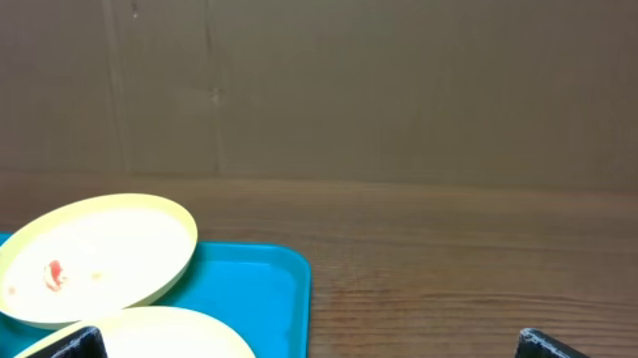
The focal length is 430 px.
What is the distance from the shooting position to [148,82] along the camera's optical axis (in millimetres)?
592

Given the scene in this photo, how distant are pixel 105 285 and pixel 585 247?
1.639 ft

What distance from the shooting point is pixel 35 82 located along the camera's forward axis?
602 millimetres

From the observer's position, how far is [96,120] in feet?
2.028

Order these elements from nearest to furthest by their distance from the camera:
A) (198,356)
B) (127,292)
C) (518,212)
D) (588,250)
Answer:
(198,356) < (127,292) < (588,250) < (518,212)

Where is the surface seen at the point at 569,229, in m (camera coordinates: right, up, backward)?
(0.296, -0.060, -0.505)

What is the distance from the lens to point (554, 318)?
14.44 inches

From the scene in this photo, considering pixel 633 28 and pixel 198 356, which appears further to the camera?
pixel 633 28

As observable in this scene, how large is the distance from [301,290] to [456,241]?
0.654 feet

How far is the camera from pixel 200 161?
63.2cm

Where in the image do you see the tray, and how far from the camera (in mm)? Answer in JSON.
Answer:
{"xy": [272, 276], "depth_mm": 410}

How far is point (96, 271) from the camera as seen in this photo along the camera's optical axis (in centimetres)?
39.9

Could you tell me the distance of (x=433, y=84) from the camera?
22.16 inches

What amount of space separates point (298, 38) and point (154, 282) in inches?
13.72

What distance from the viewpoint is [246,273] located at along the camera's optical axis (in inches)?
16.31

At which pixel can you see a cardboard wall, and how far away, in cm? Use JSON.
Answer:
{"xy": [417, 68], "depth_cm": 55.7}

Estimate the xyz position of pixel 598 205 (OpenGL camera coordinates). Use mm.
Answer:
(367, -36, -563)

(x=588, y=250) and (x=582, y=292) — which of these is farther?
(x=588, y=250)

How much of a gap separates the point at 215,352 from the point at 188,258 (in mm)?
102
